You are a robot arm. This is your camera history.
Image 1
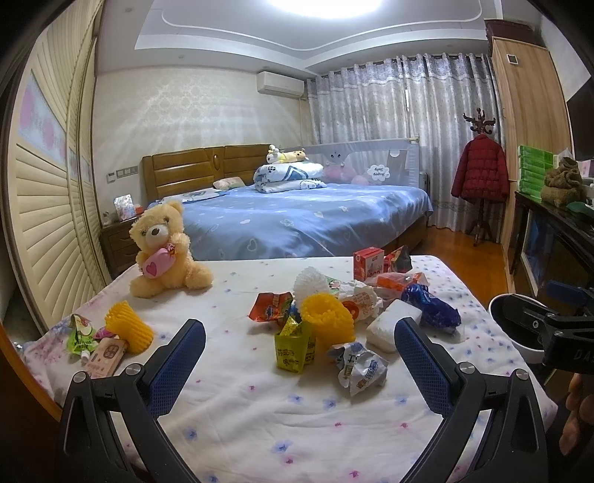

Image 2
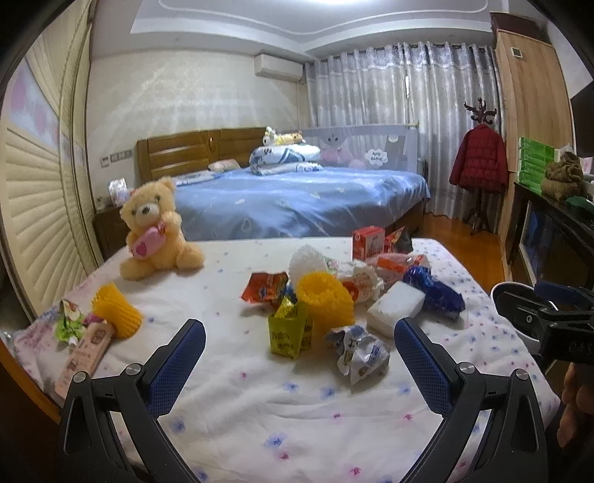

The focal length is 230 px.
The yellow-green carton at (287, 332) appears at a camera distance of 24 cm.
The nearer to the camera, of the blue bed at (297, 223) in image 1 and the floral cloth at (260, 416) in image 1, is the floral cloth.
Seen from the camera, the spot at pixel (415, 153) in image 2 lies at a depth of 171 cm.
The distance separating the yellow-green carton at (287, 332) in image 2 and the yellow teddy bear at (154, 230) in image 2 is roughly 33 cm.
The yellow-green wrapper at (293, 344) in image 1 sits 25 cm from the camera.
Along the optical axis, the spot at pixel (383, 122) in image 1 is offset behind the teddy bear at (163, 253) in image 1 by 199 cm.
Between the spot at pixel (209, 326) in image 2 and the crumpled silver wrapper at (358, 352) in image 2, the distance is 20 cm.
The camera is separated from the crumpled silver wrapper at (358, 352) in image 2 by 21 cm.
